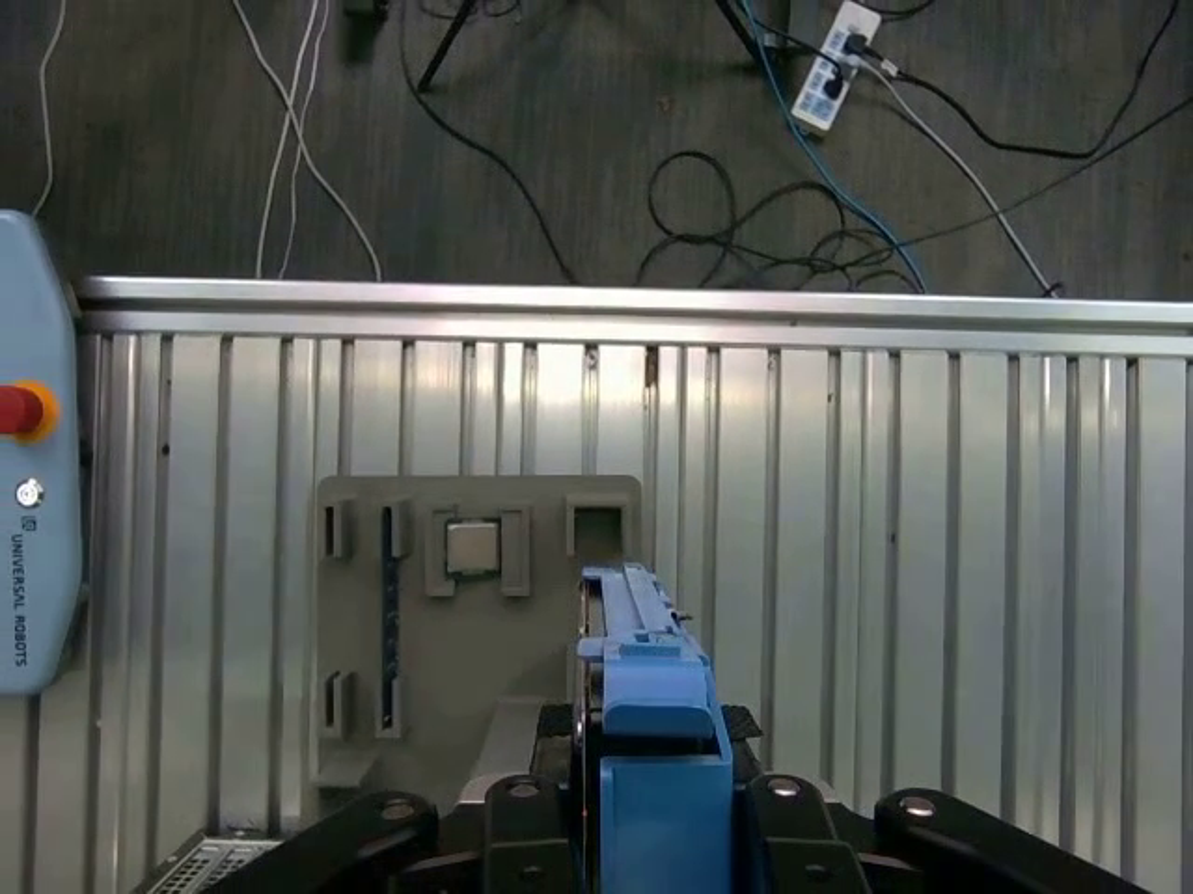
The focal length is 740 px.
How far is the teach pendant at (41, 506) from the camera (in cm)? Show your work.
True size ≈ 28.1 cm
Edges: (41, 233), (41, 690)
Size in pixels = 690 - 233 = 457 px
Distance from the camera = focal length × true size / size in pixels = 740 × 28.1 / 457 = 45.5 cm
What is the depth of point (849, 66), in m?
1.316
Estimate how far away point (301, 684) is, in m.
0.480
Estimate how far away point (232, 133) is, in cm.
134.3
